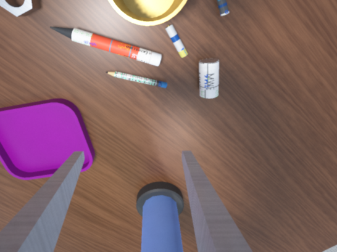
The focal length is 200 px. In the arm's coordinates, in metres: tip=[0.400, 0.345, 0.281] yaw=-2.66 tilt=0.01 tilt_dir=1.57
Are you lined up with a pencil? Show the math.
Pencil: pixel (138, 79)
Spot straight below the gripper: (142, 72)
Gap right in the image ≈ -0.005 m
Gap up in the image ≈ -0.008 m
Image right, in the arm's axes = (cos(yaw), sin(yaw)) = (cos(-2.66), sin(-2.66)) = (-0.886, -0.463)
Image up, in the arm's axes = (-sin(yaw), cos(yaw)) = (0.463, -0.886)
Move = gap right × image right + gap up × image up = -0.005 × (-0.886, -0.463) + (-0.008) × (0.463, -0.886) = (0.001, 0.009) m
Target = tip + move = (0.400, 0.345) + (0.001, 0.009) = (0.401, 0.354) m
Distance to move = √(0.001² + 0.009²) = 0.009 m
Lined up (within 0.02 m)? 0.009 < 0.02, so yes
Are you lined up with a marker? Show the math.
Marker: pixel (110, 45)
Spot straight below the gripper: (142, 72)
Gap right in the image ≈ -0.040 m
Gap up in the image ≈ 0.041 m
Image right, in the arm's axes = (cos(yaw), sin(yaw)) = (cos(-2.66), sin(-2.66)) = (-0.886, -0.463)
Image up, in the arm's axes = (-sin(yaw), cos(yaw)) = (0.463, -0.886)
Move = gap right × image right + gap up × image up = -0.040 × (-0.886, -0.463) + 0.041 × (0.463, -0.886) = (0.054, -0.018) m
Target = tip + move = (0.400, 0.345) + (0.054, -0.018) = (0.454, 0.327) m
Distance to move = √(0.054² + (-0.018)²) = 0.057 m
Lined up (within 0.02 m)? 0.057 ≥ 0.02, so no
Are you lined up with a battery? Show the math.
Battery: pixel (176, 40)
Spot straight below the gripper: (142, 72)
Gap right in the image ≈ 0.045 m
Gap up in the image ≈ 0.045 m
Image right, in the arm's axes = (cos(yaw), sin(yaw)) = (cos(-2.66), sin(-2.66)) = (-0.886, -0.463)
Image up, in the arm's axes = (-sin(yaw), cos(yaw)) = (0.463, -0.886)
Move = gap right × image right + gap up × image up = 0.045 × (-0.886, -0.463) + 0.045 × (0.463, -0.886) = (-0.019, -0.061) m
Target = tip + move = (0.400, 0.345) + (-0.019, -0.061) = (0.381, 0.284) m
Distance to move = √((-0.019)² + (-0.061)²) = 0.064 m
Lined up (within 0.02 m)? 0.064 ≥ 0.02, so no
